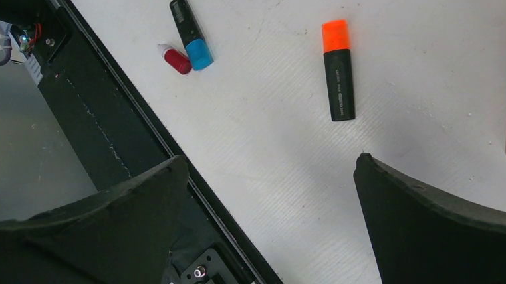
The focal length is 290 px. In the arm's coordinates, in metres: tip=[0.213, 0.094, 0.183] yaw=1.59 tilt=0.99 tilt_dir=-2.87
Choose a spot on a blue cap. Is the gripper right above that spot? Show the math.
Blue cap: pixel (197, 50)
Where the gripper would land: (329, 152)
Error right in the picture ~ -0.159 m
Error up in the picture ~ 0.128 m
Picture right, in the arm's axes = (cos(yaw), sin(yaw)) = (cos(1.59), sin(1.59)) = (-0.019, 1.000)
Picture up, in the arm's axes = (-sin(yaw), cos(yaw)) = (-1.000, -0.019)
Move = error right * picture right + error up * picture up = -0.159 * (-0.019, 1.000) + 0.128 * (-1.000, -0.019) = (-0.125, -0.161) m
New position = tip + move = (0.213, 0.094) + (-0.125, -0.161) = (0.088, -0.067) m
Distance to move = sqrt((-0.125)**2 + (-0.161)**2) = 0.204 m
Lined up (within 0.02 m)? 0.204 >= 0.02, so no
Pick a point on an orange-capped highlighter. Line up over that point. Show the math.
Orange-capped highlighter: pixel (334, 28)
Where the gripper would land: (329, 152)
Error right in the picture ~ 0.010 m
Error up in the picture ~ 0.130 m
Picture right, in the arm's axes = (cos(yaw), sin(yaw)) = (cos(1.59), sin(1.59)) = (-0.019, 1.000)
Picture up, in the arm's axes = (-sin(yaw), cos(yaw)) = (-1.000, -0.019)
Move = error right * picture right + error up * picture up = 0.010 * (-0.019, 1.000) + 0.130 * (-1.000, -0.019) = (-0.130, 0.008) m
New position = tip + move = (0.213, 0.094) + (-0.130, 0.008) = (0.083, 0.102) m
Distance to move = sqrt((-0.130)**2 + 0.008**2) = 0.130 m
Lined up before the move (within 0.02 m)? 0.130 >= 0.02, so no
